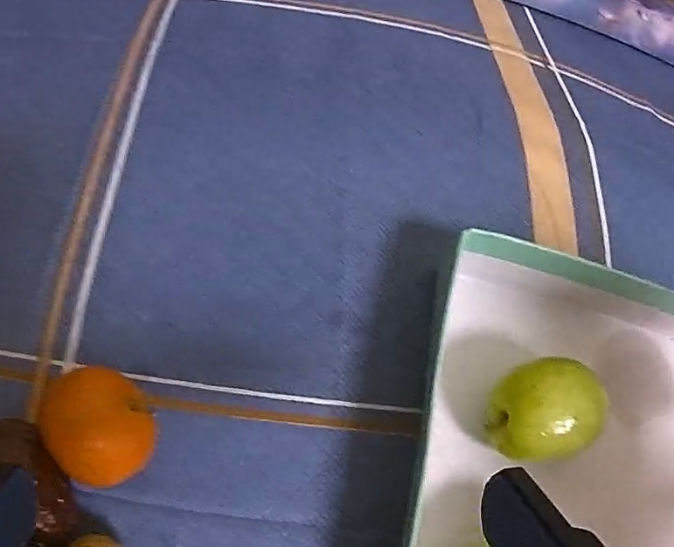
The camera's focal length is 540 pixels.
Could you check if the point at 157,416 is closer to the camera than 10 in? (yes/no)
yes
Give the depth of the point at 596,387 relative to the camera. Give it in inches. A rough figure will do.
7 in
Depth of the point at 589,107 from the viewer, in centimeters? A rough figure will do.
30 cm
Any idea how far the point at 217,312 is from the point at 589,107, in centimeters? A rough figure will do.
26 cm
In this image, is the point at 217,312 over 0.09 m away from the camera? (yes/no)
yes
